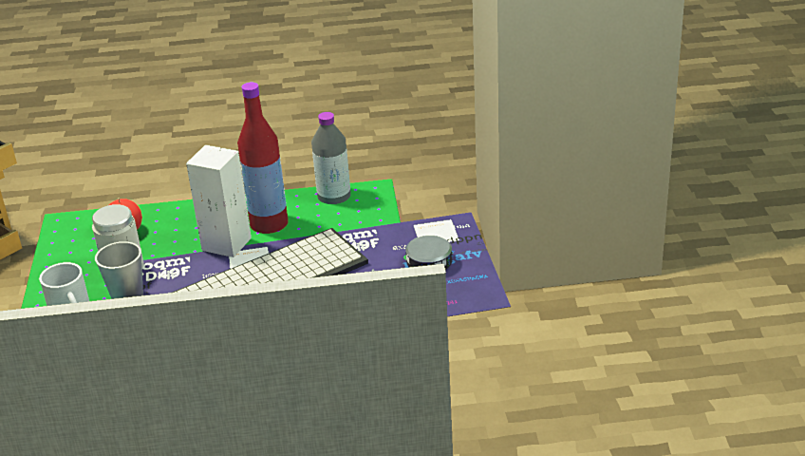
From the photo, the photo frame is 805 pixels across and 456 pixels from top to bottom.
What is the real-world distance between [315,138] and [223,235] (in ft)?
0.883

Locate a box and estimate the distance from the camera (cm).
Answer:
(219,200), 221.1 cm

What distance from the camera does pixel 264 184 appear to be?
227.9cm

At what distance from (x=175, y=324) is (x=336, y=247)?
682mm

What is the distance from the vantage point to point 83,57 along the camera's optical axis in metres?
4.922

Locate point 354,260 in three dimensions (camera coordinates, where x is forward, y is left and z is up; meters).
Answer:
(2.225, 0.088, -0.060)

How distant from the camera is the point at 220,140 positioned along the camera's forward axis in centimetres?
430.1

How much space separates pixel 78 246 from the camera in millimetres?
2339

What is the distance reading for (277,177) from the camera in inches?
90.11

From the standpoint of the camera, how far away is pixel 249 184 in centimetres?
228.7

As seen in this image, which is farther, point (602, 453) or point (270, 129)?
point (602, 453)

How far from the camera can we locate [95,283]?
223.6 cm

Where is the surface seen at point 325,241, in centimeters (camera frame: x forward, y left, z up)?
(227.6, 14.6, -2.6)

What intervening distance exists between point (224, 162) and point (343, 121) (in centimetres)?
220.1

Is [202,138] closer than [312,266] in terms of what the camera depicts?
No

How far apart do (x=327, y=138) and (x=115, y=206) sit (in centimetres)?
42.3

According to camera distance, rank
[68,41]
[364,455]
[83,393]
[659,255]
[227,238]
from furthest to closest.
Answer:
[68,41] → [659,255] → [227,238] → [364,455] → [83,393]

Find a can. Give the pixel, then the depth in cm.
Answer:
(428, 252), 219.9 cm

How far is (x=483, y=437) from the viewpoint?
3.000 meters
